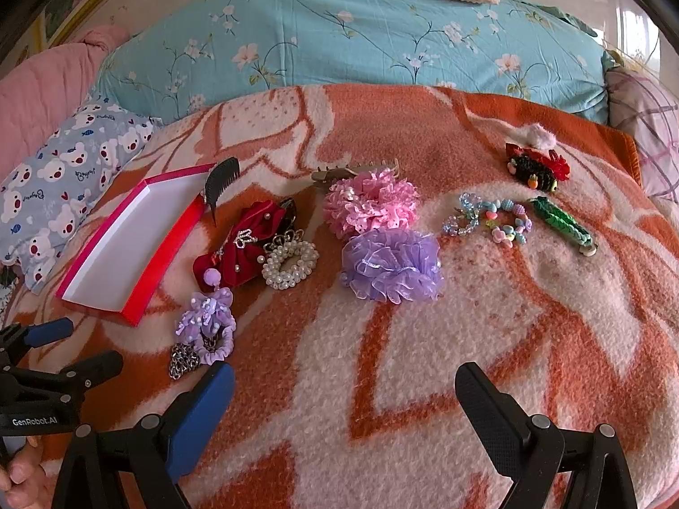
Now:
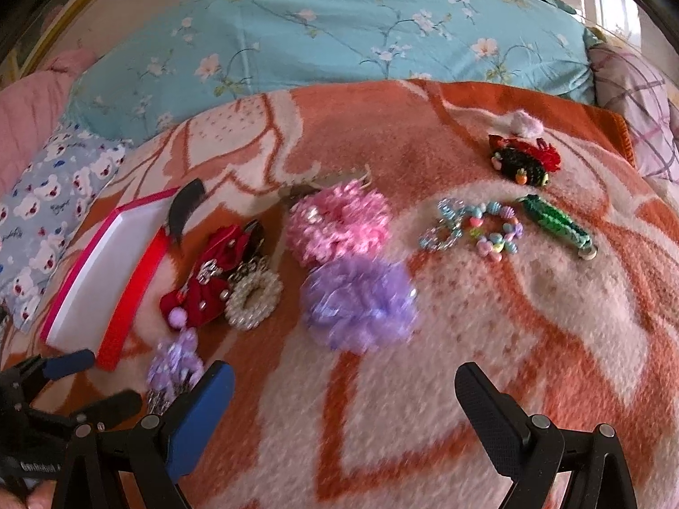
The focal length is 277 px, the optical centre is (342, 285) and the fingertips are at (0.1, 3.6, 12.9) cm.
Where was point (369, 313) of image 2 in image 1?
[406, 269]
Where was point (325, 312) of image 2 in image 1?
[369, 266]
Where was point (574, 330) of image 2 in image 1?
[574, 307]
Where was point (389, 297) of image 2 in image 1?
[423, 258]
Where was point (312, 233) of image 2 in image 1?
[351, 208]
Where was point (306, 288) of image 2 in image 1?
[348, 250]
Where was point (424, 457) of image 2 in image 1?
[449, 399]
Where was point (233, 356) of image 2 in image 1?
[268, 313]
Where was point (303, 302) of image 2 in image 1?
[345, 262]
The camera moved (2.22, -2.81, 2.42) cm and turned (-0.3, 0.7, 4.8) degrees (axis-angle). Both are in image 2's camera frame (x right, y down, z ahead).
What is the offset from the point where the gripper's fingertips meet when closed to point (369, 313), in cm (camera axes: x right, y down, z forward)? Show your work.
In image 1: (406, 269)
Lens distortion: small
Without the rotation = (406, 269) rotated by (0.3, -0.7, -4.8) degrees = (401, 262)
Shift in y = 262 - 313 = -51 px
Pixels from centre = 262 - 285 = -23 px
Depth = (focal length * move down - pixels from centre * move ahead) / shift = (277 * (-2.81) - (-23) * 2.42) / (-51) = (-778.37 - (-55.66)) / (-51) = -722.71 / (-51) = 14.2 cm
Right of the camera = (x - centre x) * depth / focal length = (369 - 342) * 14.2 / 277 = 1.4 cm
Down from the camera = (y - centre y) * depth / focal length = (313 - 285) * 14.2 / 277 = 1.4 cm
Offset = (right, down, depth) - fingertips = (1.4, 1.4, 14.2) - (0.1, 3.6, 12.9) = (1.3, -2.2, 1.3) cm
Between the fingers? no
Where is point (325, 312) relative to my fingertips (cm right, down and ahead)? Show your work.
In image 1: (369, 266)
Lens distortion: small
Without the rotation = (369, 266) rotated by (0.3, -0.7, -4.8) degrees = (364, 263)
Shift in y = 263 - 312 = -49 px
Pixels from centre = 263 - 285 = -22 px
Depth = (focal length * move down - pixels from centre * move ahead) / shift = (277 * (-2.81) - (-22) * 2.42) / (-49) = (-778.37 - (-53.24)) / (-49) = -725.13 / (-49) = 14.8 cm
Right of the camera = (x - centre x) * depth / focal length = (325 - 342) * 14.8 / 277 = -0.9 cm
Down from the camera = (y - centre y) * depth / focal length = (312 - 285) * 14.8 / 277 = 1.4 cm
Offset = (right, down, depth) - fingertips = (-0.9, 1.4, 14.8) - (0.1, 3.6, 12.9) = (-1.0, -2.2, 1.9) cm
Between the fingers? no
